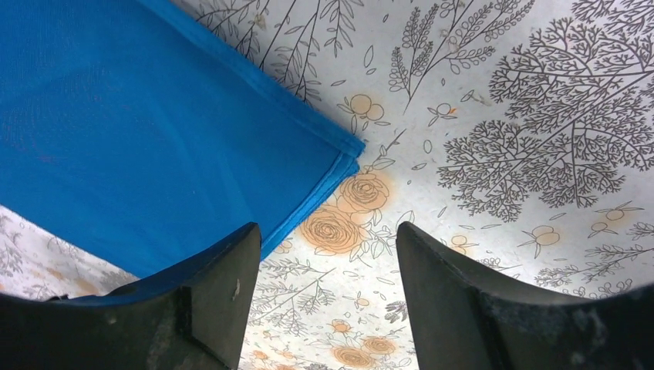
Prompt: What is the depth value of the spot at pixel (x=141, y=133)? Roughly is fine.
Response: Roughly 20 cm from the viewpoint.

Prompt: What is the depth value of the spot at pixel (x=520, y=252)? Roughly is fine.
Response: Roughly 18 cm from the viewpoint.

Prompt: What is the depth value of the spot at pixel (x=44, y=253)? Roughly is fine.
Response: Roughly 35 cm from the viewpoint.

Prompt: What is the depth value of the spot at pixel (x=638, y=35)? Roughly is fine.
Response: Roughly 11 cm from the viewpoint.

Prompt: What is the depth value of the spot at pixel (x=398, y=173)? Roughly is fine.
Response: Roughly 17 cm from the viewpoint.

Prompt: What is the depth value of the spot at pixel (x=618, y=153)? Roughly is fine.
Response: Roughly 14 cm from the viewpoint.

